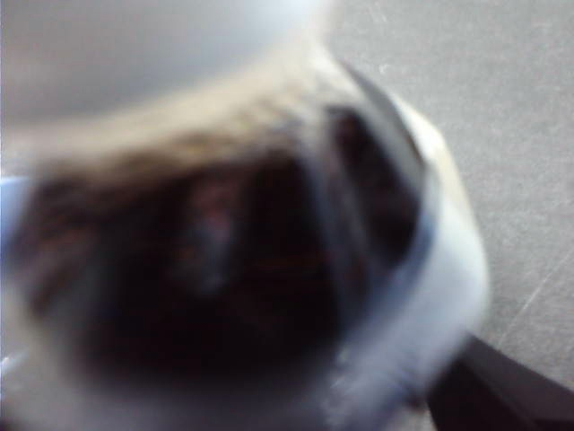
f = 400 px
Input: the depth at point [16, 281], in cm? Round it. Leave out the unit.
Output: 18
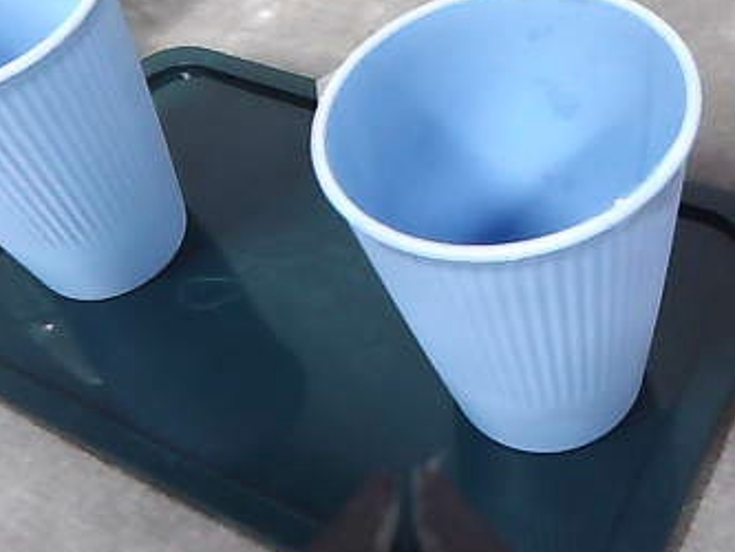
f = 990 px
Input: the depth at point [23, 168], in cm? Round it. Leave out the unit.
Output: 28
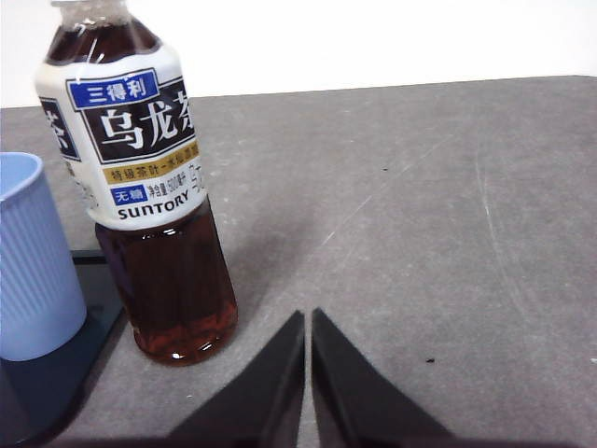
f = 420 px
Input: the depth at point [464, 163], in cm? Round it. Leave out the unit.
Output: 44
